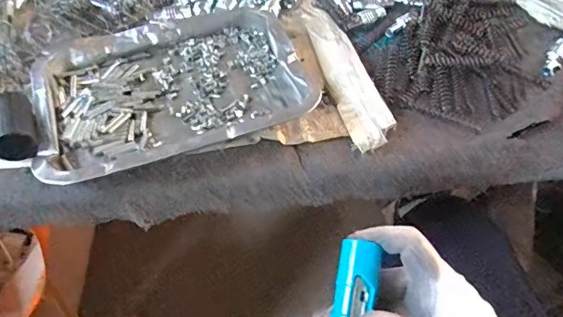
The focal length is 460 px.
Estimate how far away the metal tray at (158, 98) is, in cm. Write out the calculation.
Opposite edges: (31, 162), (318, 83)
Actual span ≈ 29.0 cm
Span in the image = √((318 - 31)² + (162 - 83)²) = 298 px
Distance from the camera = focal length × actual span / span in the image = 460 × 29.0 / 298 = 44.8 cm
